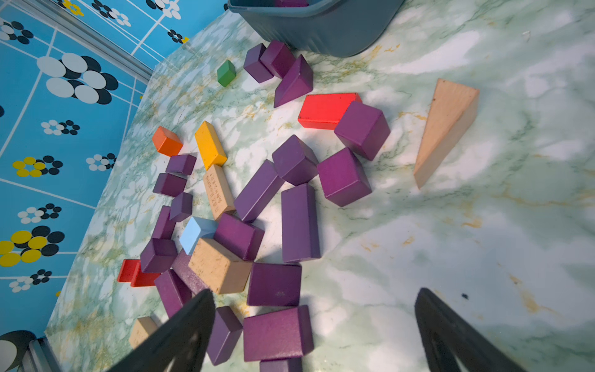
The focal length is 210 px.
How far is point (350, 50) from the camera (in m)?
0.210
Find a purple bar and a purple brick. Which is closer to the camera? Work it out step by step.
Purple bar: pixel (265, 182), depth ≈ 21.1 cm
Purple brick: pixel (344, 180), depth ≈ 14.8 cm
Comparison: 14.8 < 21.1
Answer: purple brick
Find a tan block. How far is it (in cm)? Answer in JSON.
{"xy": [224, 272], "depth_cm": 18.1}
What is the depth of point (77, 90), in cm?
55.3
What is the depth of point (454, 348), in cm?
6.7
